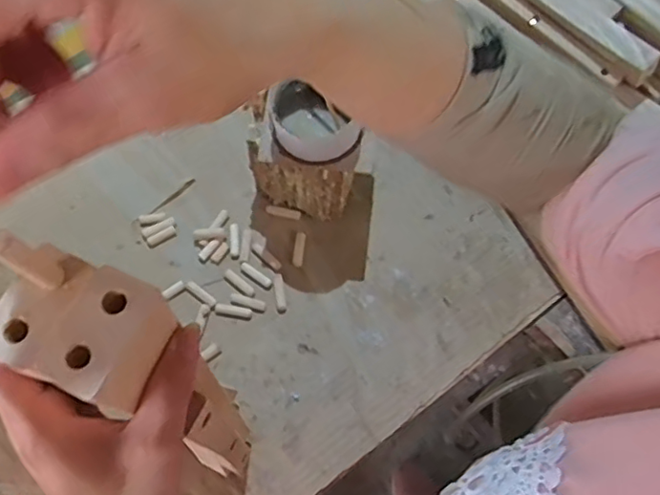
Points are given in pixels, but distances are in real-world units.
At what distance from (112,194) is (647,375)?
0.591 meters

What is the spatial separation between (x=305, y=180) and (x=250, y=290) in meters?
0.137

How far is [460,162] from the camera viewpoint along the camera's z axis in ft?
0.930

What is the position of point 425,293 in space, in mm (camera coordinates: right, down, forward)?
(105, 51, 658)

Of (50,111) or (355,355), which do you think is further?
(355,355)

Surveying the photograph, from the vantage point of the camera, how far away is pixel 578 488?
0.855 ft

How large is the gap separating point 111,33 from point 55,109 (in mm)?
26

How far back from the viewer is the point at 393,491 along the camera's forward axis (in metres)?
1.383

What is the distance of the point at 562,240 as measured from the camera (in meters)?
0.315

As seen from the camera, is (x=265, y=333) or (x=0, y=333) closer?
(x=0, y=333)

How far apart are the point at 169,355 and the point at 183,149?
50.7 cm

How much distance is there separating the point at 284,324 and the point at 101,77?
498mm

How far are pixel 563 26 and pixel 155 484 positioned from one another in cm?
73.4

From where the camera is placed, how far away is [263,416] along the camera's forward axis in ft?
1.970

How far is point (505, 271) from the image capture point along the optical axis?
68.5cm

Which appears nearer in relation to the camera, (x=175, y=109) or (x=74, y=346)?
(x=175, y=109)

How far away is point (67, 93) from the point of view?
158 millimetres

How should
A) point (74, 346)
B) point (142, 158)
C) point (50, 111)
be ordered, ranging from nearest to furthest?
point (50, 111) < point (74, 346) < point (142, 158)

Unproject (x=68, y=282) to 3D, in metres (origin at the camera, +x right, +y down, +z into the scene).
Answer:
(-0.103, 0.014, 0.227)

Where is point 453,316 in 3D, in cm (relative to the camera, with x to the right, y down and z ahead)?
(13.4, 7.5, 64.7)

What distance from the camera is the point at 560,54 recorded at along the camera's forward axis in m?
0.767

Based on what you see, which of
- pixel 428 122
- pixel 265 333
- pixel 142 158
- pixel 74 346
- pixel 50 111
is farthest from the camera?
pixel 142 158

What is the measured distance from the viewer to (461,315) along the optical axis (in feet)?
2.141
